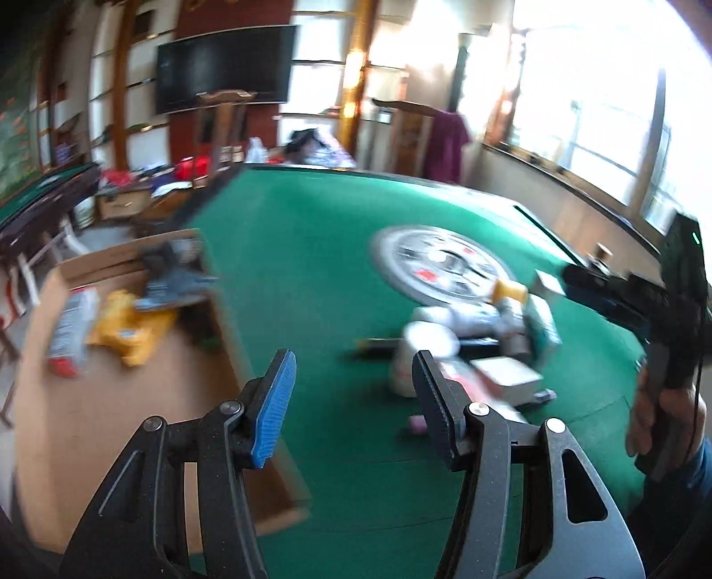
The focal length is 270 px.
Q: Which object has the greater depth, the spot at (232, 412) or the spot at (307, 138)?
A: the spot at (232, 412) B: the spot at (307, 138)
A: B
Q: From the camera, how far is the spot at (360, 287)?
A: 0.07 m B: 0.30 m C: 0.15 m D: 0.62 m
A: B
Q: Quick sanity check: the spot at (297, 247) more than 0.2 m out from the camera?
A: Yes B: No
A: A
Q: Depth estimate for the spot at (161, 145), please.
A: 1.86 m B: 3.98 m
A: A
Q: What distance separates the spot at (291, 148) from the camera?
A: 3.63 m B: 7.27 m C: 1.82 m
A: C
